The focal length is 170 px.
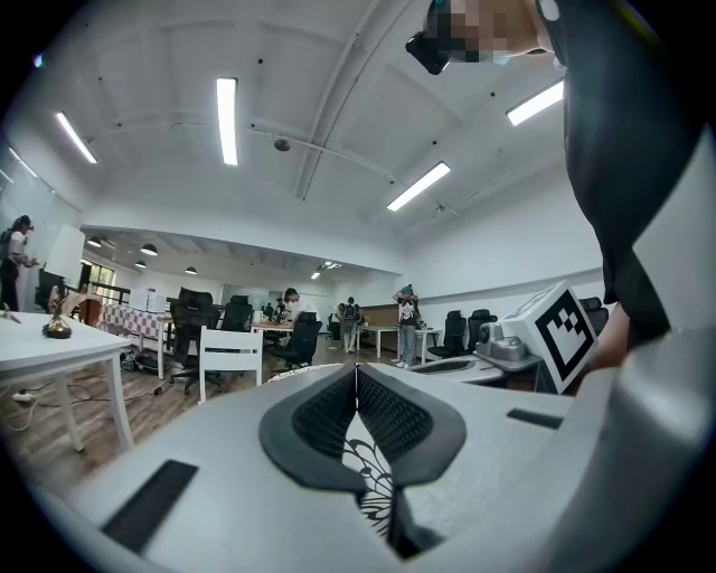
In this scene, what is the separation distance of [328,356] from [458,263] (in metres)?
3.555

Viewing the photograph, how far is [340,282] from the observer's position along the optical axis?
5.881m

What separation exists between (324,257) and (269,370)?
7.541ft

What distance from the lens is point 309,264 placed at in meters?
5.577

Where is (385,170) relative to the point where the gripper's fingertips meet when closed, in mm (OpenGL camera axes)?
(499, 1918, -2343)

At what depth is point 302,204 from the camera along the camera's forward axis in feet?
10.849

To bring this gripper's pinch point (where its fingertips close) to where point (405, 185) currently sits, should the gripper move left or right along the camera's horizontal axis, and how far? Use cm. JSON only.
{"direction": "right", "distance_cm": 79.5}

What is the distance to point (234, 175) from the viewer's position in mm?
2679

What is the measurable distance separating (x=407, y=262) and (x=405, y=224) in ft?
3.145

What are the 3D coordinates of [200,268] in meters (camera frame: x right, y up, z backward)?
(-5.124, 0.512, -4.445)

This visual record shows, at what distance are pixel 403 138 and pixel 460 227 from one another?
1.997 metres

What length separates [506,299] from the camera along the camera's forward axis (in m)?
2.173

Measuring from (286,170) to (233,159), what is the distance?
50.17 inches

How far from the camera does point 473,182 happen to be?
2325mm

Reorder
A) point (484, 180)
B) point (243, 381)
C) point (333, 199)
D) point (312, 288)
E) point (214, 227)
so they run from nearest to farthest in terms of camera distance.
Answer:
point (243, 381) → point (484, 180) → point (214, 227) → point (333, 199) → point (312, 288)

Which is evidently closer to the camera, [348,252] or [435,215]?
[435,215]

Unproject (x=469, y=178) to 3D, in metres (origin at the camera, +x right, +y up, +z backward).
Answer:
(1.955, 1.794, -2.270)

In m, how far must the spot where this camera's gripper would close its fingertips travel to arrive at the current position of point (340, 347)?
5.295

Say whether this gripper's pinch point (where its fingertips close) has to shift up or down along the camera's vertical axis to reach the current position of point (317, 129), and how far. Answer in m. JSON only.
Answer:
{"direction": "up", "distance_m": 2.264}

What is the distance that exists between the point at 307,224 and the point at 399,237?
2.422 meters

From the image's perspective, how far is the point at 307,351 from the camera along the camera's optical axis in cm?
216.2

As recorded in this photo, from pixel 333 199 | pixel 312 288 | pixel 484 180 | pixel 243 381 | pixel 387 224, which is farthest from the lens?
pixel 312 288

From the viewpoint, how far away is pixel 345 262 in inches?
138.94

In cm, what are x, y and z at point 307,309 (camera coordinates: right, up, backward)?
(-87.1, -47.8, -299.5)

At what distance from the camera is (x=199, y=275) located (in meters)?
4.421

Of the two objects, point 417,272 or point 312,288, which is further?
point 312,288

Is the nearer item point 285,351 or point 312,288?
point 285,351
